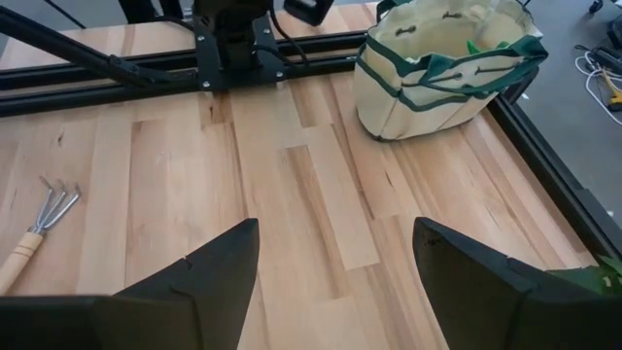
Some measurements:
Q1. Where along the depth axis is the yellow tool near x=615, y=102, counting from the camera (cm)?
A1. 172.0 centimeters

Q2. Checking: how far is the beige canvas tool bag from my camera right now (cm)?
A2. 31.9 centimeters

